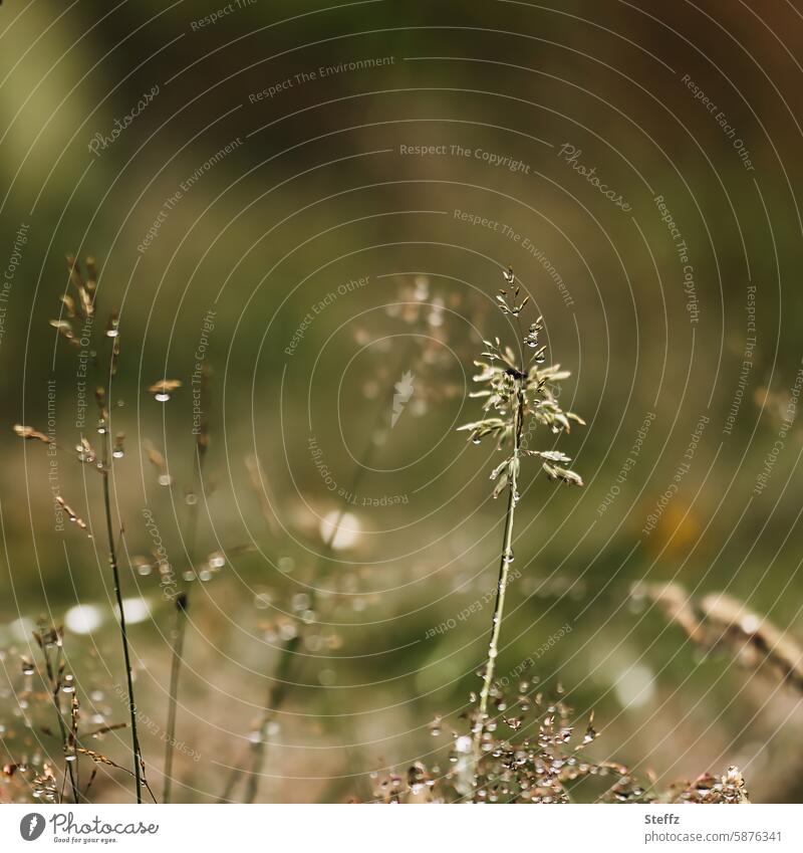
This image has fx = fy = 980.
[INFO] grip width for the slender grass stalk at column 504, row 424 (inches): 1.1
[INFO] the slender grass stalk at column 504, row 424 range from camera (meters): 0.228
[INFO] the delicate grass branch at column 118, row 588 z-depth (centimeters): 22.0
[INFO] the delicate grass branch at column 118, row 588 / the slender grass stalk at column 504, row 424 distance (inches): 3.7
